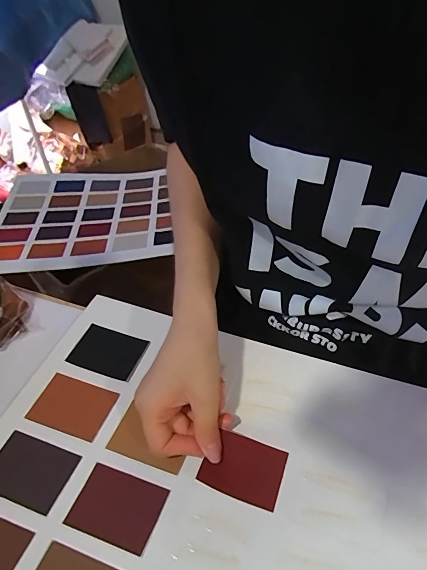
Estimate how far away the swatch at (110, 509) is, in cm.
28.5
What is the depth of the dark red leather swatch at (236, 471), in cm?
29.6
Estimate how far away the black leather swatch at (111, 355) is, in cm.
36.4
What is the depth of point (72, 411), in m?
0.328
